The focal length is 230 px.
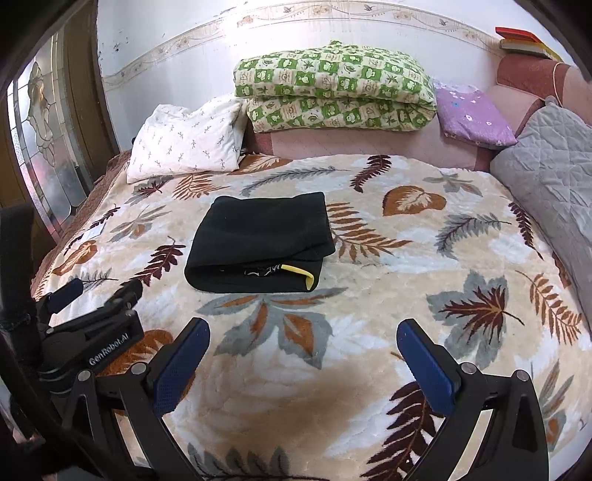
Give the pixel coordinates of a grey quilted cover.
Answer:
[555, 167]

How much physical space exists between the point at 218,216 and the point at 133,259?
187mm

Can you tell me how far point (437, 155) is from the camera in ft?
1.70

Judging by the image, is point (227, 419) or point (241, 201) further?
point (241, 201)

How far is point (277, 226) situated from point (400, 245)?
0.587 feet

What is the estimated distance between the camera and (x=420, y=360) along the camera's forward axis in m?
0.08

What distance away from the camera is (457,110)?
1.453 feet

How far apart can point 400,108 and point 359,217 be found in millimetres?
324

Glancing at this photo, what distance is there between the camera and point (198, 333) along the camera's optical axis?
96 millimetres

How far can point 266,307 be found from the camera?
25.0 centimetres

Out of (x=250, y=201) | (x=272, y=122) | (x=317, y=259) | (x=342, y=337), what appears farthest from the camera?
(x=272, y=122)

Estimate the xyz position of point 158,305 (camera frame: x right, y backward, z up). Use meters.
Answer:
(-0.187, -0.249, -0.067)

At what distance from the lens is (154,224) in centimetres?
38.9

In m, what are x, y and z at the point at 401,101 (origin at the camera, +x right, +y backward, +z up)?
(0.237, -0.418, 0.364)

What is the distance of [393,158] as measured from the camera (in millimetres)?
539

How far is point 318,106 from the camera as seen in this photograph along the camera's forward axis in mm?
460

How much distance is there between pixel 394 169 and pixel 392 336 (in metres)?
0.45

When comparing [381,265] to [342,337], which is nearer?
[342,337]
